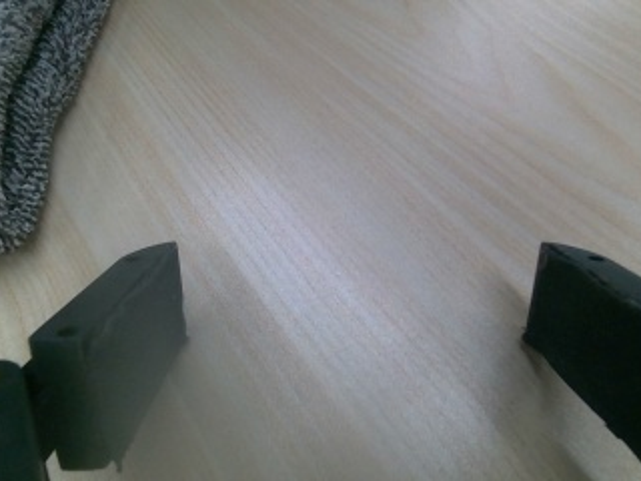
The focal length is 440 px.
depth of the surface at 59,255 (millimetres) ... 112
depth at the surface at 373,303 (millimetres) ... 106
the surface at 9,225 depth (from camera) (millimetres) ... 103
